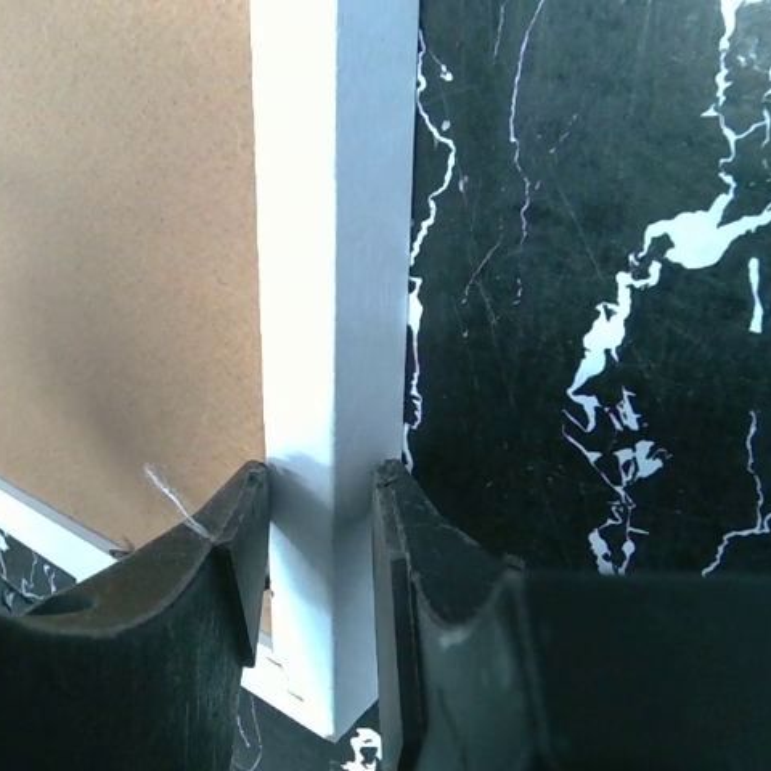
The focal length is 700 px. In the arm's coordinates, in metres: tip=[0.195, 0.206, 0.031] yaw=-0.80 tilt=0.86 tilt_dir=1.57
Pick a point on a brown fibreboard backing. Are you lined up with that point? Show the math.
Brown fibreboard backing: pixel (5, 140)
Where the gripper would land if lowered vertically: (318, 475)
Error right in the picture: about -0.121 m
Error up in the picture: about 0.070 m
Picture right, in the arm's axes = (cos(yaw), sin(yaw)) = (cos(-0.80), sin(-0.80)) = (0.697, -0.717)
Picture up, in the arm's axes = (-sin(yaw), cos(yaw)) = (0.717, 0.697)
Move = error right * picture right + error up * picture up = -0.121 * (0.697, -0.717) + 0.070 * (0.717, 0.697) = (-0.034, 0.136) m
Goal = tip + move = (0.195, 0.206) + (-0.034, 0.136) = (0.161, 0.342) m
Distance to move = sqrt((-0.034)^2 + 0.136^2) = 0.140 m
Lined up (within 0.02 m)? 0.140 >= 0.02, so no
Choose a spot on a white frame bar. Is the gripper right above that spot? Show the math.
White frame bar: pixel (331, 44)
Where the gripper would land if lowered vertically: (318, 475)
Error right in the picture: about 0.009 m
Error up in the picture: about 0.081 m
Picture right, in the arm's axes = (cos(yaw), sin(yaw)) = (cos(-0.80), sin(-0.80)) = (0.697, -0.717)
Picture up, in the arm's axes = (-sin(yaw), cos(yaw)) = (0.717, 0.697)
Move = error right * picture right + error up * picture up = 0.009 * (0.697, -0.717) + 0.081 * (0.717, 0.697) = (0.064, 0.050) m
Goal = tip + move = (0.195, 0.206) + (0.064, 0.050) = (0.259, 0.256) m
Distance to move = sqrt(0.064^2 + 0.050^2) = 0.081 m
Lined up (within 0.02 m)? 0.081 >= 0.02, so no
